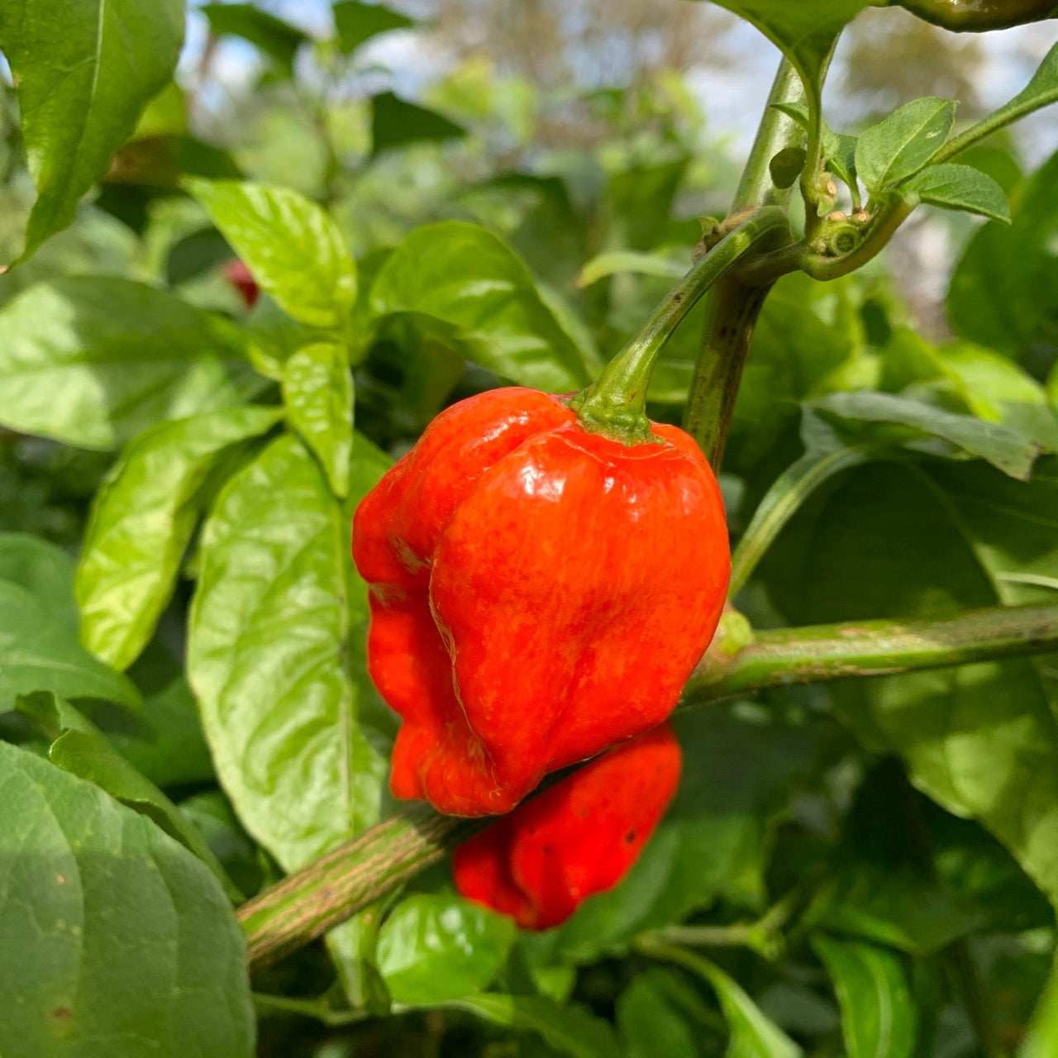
* **physical length of the pepper stem located at (650, 340):** 3.1 centimeters
* **range to the pepper stem located at (650, 340):** 16.6 centimeters
* **the red pepper located at (533, 595) real width:** 3.9 centimeters
